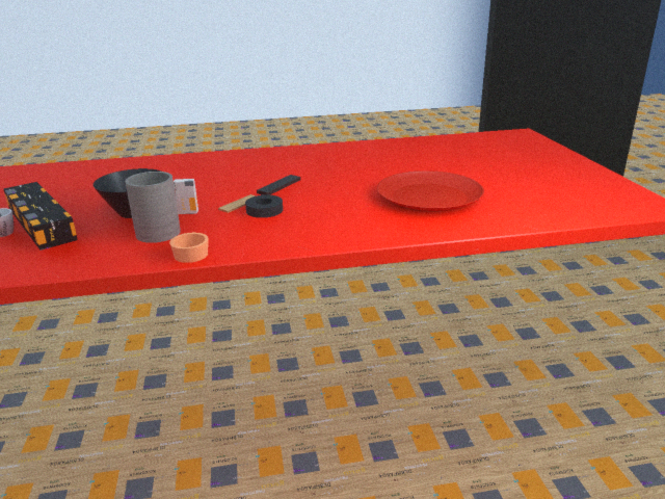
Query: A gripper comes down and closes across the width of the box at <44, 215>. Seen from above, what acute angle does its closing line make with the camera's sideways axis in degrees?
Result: 38°
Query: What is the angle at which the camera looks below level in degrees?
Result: 26°
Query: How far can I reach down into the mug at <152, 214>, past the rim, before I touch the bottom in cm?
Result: 9.5 centimeters
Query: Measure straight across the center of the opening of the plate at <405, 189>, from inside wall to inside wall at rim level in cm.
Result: 20.2 centimeters
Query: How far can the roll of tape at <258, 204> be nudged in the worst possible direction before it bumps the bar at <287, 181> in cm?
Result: 4.1 centimeters
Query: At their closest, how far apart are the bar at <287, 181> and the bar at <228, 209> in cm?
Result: 1.8 centimeters
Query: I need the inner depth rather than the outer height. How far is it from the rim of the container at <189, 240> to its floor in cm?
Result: 2.0 centimeters
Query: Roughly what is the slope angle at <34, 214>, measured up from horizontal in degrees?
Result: 0°
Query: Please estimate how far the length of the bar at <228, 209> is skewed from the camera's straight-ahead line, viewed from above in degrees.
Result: 38°
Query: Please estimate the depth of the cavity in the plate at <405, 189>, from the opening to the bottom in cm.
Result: 1.8 centimeters
